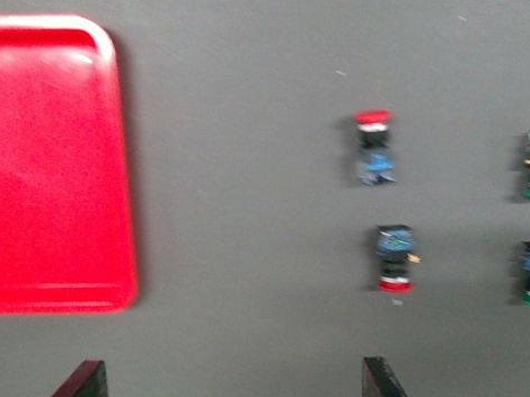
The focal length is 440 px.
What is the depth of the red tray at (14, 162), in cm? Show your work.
Actual size ~ 34.1 cm
Edges: (19, 15), (19, 314)
Size in pixels = 314 - 15 = 299 px
Depth = focal length * actual size / size in pixels = 440 * 34.1 / 299 = 50.2 cm
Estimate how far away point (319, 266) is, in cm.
54.7
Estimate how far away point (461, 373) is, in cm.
58.6
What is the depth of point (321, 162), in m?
0.51
